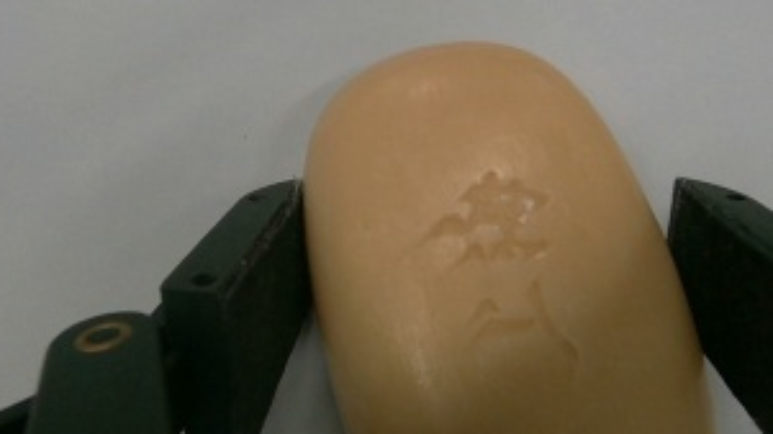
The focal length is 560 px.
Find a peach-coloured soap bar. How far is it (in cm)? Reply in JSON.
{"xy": [514, 355], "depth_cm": 6.8}
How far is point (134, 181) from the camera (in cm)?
11.1
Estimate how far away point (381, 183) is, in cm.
7.7
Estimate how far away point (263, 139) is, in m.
0.115
